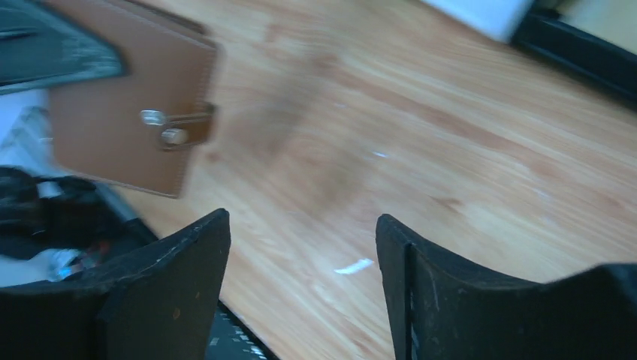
Tell me the gap between the fingertips and the brown card holder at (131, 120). Give it in inches.
About 4.3 inches
